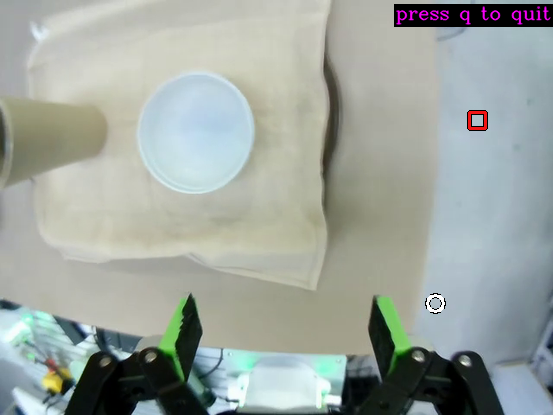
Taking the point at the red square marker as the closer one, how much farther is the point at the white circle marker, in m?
approximately 0.238 m
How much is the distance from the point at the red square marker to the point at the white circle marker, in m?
approximately 0.853 m
